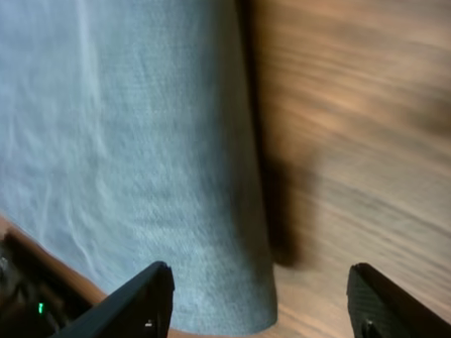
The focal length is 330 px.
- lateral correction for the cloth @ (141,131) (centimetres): 5.5 to the left
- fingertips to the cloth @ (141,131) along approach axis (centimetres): 7.1
